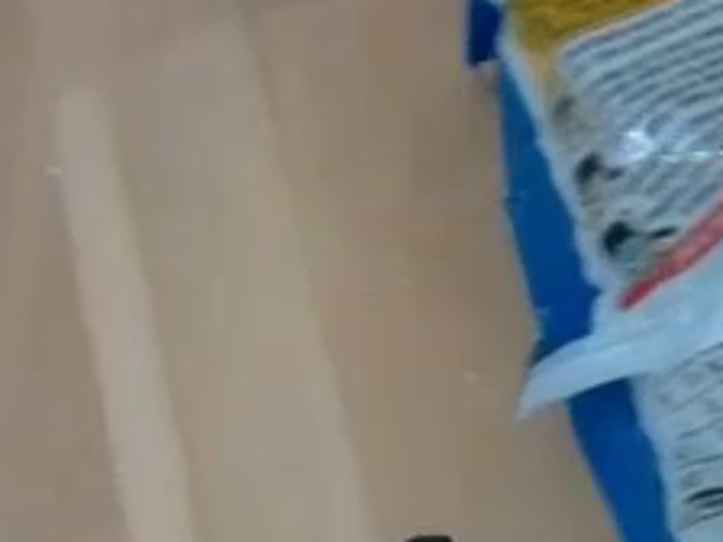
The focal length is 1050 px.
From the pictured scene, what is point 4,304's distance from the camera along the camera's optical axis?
0.740 feet

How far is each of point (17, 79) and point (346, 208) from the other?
0.268 feet

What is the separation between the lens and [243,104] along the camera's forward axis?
0.691ft

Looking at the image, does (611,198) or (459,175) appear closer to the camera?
(611,198)

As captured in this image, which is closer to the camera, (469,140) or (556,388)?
(556,388)

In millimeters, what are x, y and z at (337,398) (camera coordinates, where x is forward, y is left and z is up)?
(187, 4, -22)

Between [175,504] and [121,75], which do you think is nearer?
[175,504]

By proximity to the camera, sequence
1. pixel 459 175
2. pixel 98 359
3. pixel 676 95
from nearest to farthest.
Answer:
pixel 676 95 < pixel 459 175 < pixel 98 359

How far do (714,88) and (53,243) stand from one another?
13.8 centimetres

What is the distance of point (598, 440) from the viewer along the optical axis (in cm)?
13.9

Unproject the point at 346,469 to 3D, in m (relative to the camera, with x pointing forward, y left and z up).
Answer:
(0.183, 0.002, -0.034)

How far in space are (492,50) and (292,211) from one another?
5.1 centimetres

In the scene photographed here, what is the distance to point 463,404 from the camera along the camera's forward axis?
0.175 metres

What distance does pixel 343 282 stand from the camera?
0.629 ft

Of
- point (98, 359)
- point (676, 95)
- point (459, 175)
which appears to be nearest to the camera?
point (676, 95)

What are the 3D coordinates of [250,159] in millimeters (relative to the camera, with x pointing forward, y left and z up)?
(207, 19, 20)

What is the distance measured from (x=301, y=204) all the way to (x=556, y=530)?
76 millimetres

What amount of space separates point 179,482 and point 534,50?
0.101 m

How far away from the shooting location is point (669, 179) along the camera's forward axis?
0.439ft

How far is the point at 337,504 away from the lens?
0.182m

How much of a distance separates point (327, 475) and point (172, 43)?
9.1 centimetres

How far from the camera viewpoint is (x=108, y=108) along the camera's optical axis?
0.225 m

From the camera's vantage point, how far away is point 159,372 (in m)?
0.205
